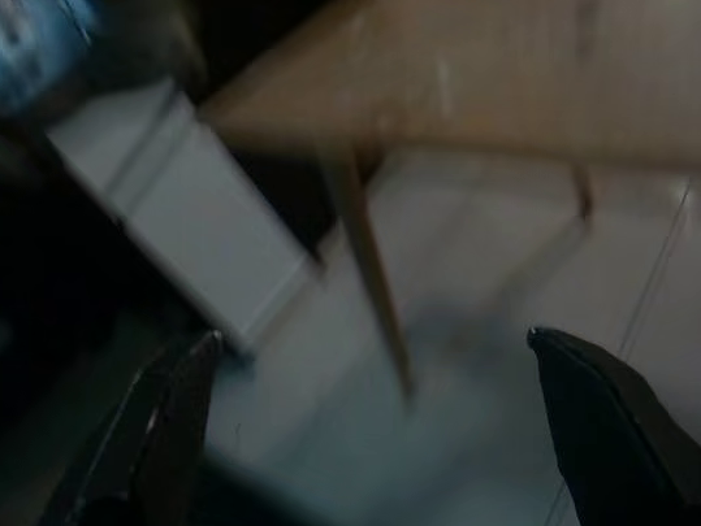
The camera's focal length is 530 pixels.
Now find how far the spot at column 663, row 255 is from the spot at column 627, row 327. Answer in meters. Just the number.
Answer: 0.186
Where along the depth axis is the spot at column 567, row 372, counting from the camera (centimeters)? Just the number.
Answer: 9.6
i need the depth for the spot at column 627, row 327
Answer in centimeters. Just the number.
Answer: 96.6
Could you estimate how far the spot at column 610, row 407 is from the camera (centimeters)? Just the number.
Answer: 8.1
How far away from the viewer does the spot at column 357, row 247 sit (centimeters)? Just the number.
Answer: 81.6
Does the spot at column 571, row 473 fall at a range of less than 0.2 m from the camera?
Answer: yes
